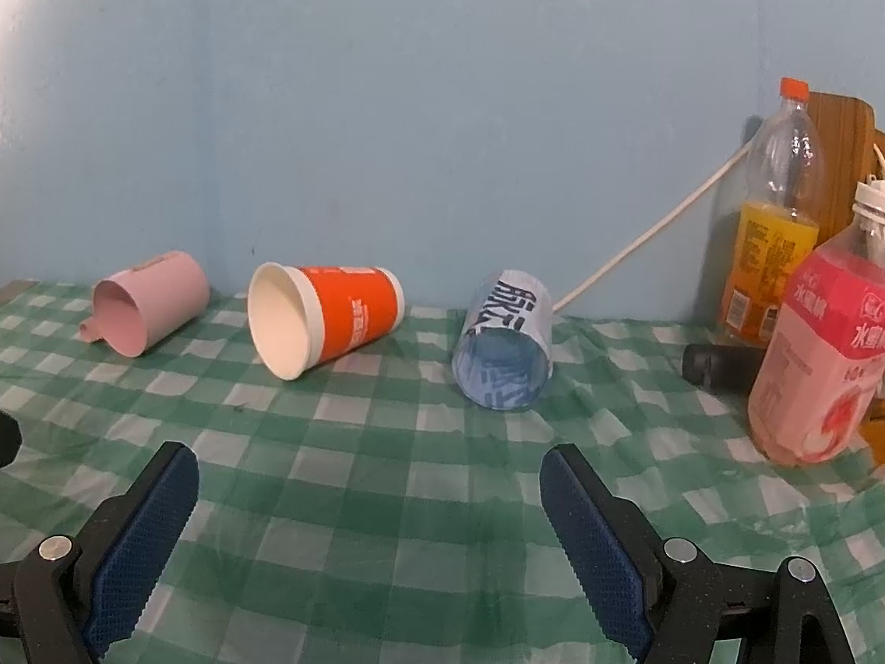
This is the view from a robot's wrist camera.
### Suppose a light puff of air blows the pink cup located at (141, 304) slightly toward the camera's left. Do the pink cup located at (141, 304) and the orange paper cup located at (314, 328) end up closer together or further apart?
further apart

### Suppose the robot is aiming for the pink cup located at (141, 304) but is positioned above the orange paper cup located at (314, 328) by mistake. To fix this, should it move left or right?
left

